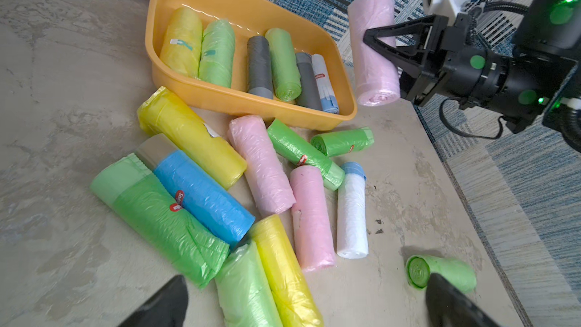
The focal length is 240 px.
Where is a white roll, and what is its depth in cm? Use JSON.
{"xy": [352, 240], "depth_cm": 35.3}
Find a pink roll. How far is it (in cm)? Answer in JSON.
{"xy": [313, 243], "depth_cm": 31.1}
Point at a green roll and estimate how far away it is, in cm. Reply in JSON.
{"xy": [246, 299], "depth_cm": 23.7}
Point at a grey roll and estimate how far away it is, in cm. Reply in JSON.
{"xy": [309, 99], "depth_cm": 45.4}
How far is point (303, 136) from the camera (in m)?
0.451
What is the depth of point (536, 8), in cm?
24.5
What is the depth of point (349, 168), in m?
0.424
